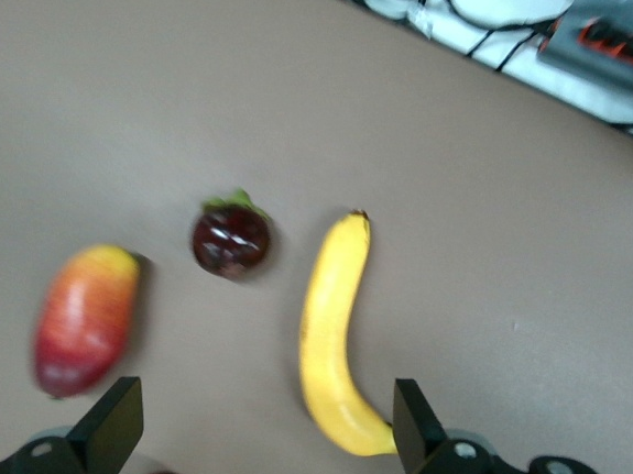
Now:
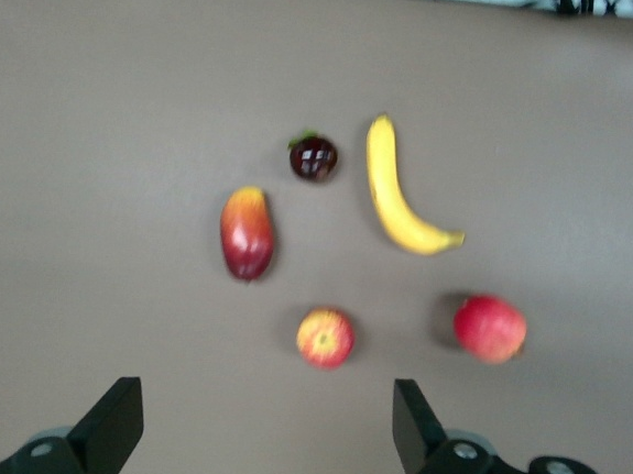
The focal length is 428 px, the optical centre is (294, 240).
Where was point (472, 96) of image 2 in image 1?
[505, 231]
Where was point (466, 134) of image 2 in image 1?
[477, 285]
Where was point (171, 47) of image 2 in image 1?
[96, 2]
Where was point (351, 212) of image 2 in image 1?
[265, 340]
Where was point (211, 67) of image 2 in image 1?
[142, 50]
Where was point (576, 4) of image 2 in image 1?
out of view
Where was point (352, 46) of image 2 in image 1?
[354, 95]
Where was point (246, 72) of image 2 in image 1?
[188, 74]
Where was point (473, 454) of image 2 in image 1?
on the gripper
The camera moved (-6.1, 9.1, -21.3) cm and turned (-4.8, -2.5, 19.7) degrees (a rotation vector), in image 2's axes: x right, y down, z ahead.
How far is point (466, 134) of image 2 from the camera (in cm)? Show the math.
Same point in image 1: (477, 285)
Lens distortion: small
With the camera's turn undone = (477, 285) rotated by (4.8, 2.5, -19.7) degrees = (498, 181)
Parallax in y = 181 − 134 = 47 px
Pixels from centre = 181 − 240 = -59 px
Depth = (focal length × move down − pixels from centre × move ahead) ÷ parallax = (428 × 9.1 − (-59) × (-21.3)) ÷ 47 = (3894.8 − 1256.7) ÷ 47 = 2638.1 ÷ 47 = 56.1 cm
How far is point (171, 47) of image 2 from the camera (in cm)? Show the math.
Same point in image 1: (96, 2)
Lens distortion: small
With the camera's turn undone = (96, 2) rotated by (4.8, 2.5, -19.7) degrees = (34, 41)
Parallax in x = 34 − 171 = -137 px
Pixels from centre = 34 − 294 = -260 px
Depth = (focal length × move right − pixels from centre × move ahead) ÷ parallax = (428 × (-6.1) − (-260) × (-21.3)) ÷ (-137) = (-2610.8 − 5538) ÷ (-137) = -8148.8 ÷ (-137) = 59.5 cm
